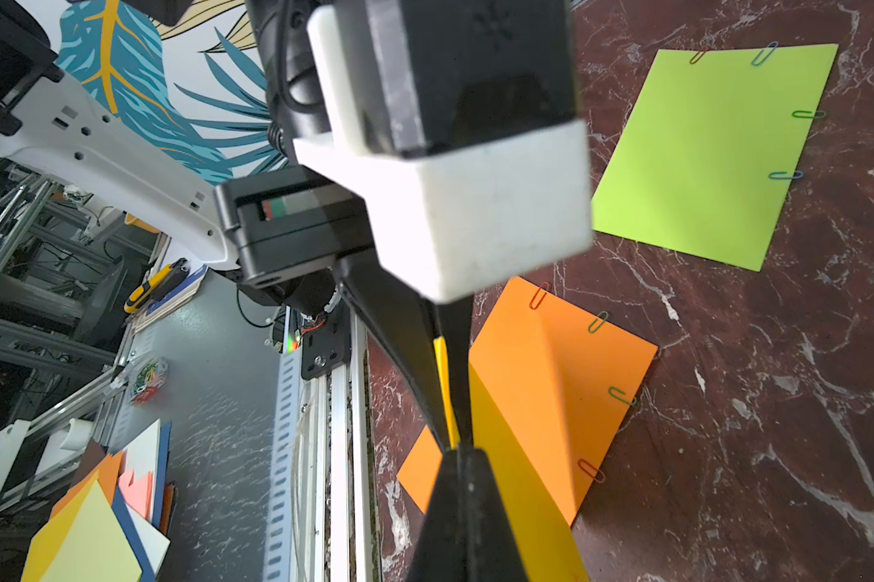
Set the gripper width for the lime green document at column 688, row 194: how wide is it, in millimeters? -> 154 mm.
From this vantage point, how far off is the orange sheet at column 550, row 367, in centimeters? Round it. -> 35 cm.
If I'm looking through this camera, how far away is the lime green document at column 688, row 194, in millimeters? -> 363 mm.
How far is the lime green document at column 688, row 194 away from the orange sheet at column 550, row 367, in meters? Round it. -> 0.19 m.
